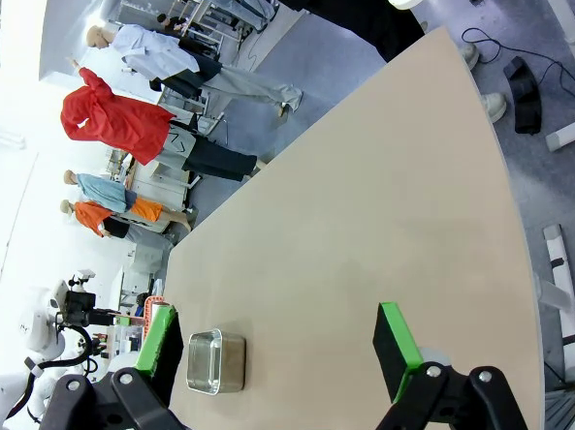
Who is nearer to the camera, the point at <475, 220> or the table at pixel <361, 206>?
the point at <475, 220>
Next, the distance between the point at <71, 421> and the table at pixel <361, 206>.
44.1 cm
In this picture, how far from the camera is the point at <302, 369>?
48.2 cm
how much behind the point at <237, 145> is the point at <237, 35>
107.3 cm
